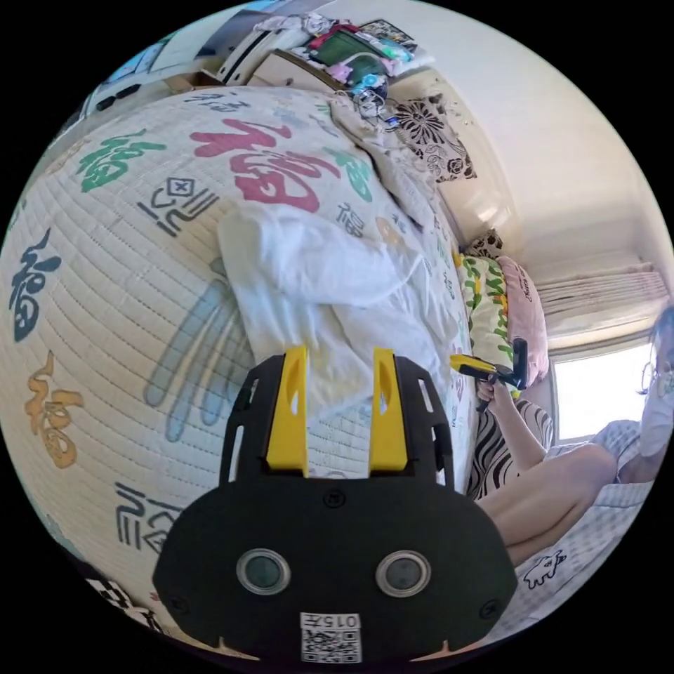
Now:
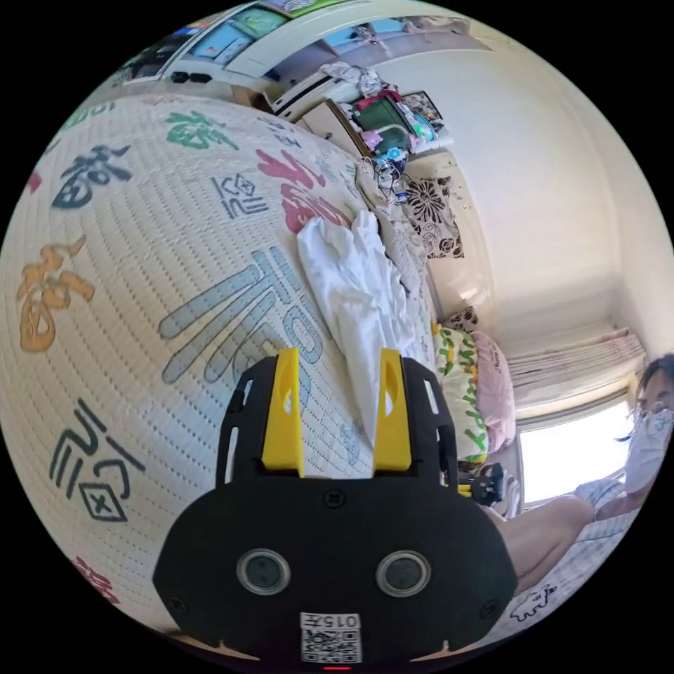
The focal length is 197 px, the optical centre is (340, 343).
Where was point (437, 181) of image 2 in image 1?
[429, 100]
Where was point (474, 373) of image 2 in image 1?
[504, 303]
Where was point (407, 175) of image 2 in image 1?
[392, 99]
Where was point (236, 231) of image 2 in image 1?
[184, 249]
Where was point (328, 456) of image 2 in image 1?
[350, 442]
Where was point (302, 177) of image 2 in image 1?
[259, 138]
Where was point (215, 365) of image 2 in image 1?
[210, 407]
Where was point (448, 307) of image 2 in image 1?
[469, 231]
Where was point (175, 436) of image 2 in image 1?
[197, 478]
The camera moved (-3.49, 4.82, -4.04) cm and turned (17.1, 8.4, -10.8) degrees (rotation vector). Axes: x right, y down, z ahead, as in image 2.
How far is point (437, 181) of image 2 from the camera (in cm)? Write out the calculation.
Same point in image 1: (429, 100)
Lens distortion: too large to triangulate
Estimated depth ≈ 112.5 cm
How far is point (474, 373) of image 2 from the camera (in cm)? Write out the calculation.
Same point in image 1: (504, 303)
Lens distortion: too large to triangulate
Estimated depth ≈ 127.8 cm
